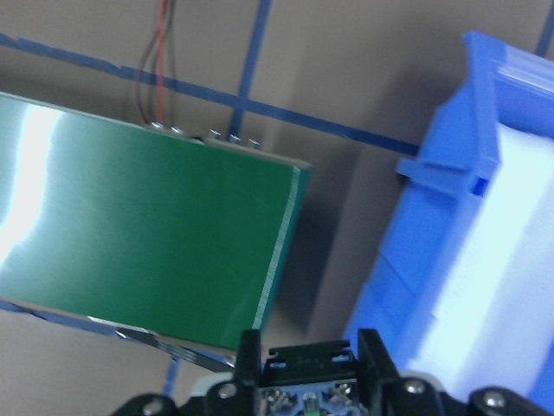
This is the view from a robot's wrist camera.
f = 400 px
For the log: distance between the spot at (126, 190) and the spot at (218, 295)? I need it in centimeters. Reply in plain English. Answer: Measured point to point, the spot at (126, 190) and the spot at (218, 295) are 10.2 centimeters apart.
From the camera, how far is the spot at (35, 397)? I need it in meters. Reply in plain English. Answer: Along the camera's viewing axis, the spot at (35, 397) is 0.396 meters out.
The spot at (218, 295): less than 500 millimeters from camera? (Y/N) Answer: Y
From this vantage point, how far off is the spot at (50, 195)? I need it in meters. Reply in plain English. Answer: The estimated depth of the spot at (50, 195) from the camera is 0.287 meters.
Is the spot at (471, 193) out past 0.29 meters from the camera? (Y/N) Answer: N
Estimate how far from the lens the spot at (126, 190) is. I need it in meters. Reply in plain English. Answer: The range from the camera to the spot at (126, 190) is 0.287 meters.
